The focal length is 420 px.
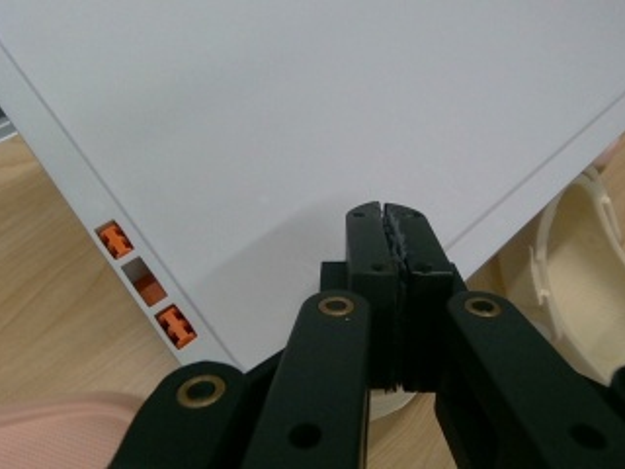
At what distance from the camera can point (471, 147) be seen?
0.547 feet

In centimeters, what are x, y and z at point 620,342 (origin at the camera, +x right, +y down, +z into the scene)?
(21.9, 7.7, 28.5)

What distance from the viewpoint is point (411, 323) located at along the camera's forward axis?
8.4cm

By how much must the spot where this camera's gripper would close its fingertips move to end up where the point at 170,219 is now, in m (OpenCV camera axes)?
(-0.064, -0.011, 0.032)

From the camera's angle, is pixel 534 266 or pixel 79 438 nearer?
pixel 79 438

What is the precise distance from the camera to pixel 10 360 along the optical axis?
0.817 ft

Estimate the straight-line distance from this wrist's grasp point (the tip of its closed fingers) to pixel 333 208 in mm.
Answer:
46

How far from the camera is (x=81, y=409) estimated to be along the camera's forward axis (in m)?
0.22

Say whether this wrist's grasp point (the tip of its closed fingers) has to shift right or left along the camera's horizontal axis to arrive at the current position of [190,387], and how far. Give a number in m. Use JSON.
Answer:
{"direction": "left", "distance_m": 0.035}

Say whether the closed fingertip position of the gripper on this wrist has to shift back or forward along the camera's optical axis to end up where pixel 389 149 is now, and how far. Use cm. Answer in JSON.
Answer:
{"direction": "forward", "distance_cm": 5.4}

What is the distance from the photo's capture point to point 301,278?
13.4 centimetres

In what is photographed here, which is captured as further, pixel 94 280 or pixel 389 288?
pixel 94 280

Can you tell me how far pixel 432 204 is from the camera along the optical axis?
15.4 centimetres

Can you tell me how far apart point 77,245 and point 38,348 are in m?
0.07

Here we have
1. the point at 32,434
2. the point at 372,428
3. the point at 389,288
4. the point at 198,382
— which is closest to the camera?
the point at 198,382

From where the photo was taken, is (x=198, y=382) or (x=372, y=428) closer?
(x=198, y=382)

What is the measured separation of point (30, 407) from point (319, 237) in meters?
0.18

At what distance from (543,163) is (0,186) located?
33.2cm

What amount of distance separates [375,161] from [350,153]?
1.0cm

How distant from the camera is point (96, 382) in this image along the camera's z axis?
24.7 centimetres

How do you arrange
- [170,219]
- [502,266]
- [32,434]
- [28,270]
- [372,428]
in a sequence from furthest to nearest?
[502,266], [28,270], [372,428], [32,434], [170,219]

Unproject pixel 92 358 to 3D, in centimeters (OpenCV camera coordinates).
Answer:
(-12.7, 7.2, 25.3)

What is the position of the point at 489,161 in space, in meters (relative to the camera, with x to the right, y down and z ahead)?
(0.071, -0.029, 0.164)

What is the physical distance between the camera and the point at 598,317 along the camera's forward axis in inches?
11.52

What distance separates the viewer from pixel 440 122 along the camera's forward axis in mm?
172

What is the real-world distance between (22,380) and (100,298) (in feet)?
0.19

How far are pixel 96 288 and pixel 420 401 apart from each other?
0.21 metres
